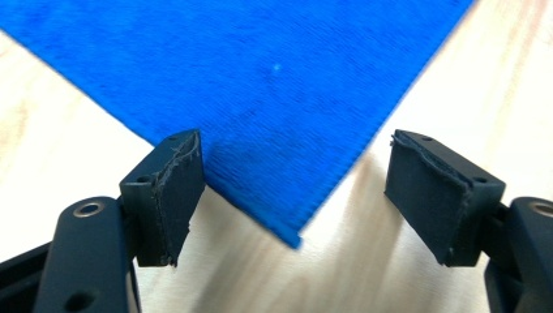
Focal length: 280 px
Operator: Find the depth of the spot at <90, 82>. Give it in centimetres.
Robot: 12.0 cm
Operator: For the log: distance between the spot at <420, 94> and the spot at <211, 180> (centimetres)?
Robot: 9.3 cm
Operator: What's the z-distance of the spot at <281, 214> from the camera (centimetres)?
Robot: 10.4 cm
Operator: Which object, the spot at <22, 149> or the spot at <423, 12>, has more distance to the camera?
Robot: the spot at <423, 12>
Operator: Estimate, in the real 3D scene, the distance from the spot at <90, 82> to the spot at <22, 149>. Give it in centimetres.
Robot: 3.6 cm
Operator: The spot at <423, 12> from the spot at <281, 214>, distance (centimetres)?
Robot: 11.5 cm
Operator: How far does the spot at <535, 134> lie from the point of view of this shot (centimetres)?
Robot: 11.4 cm
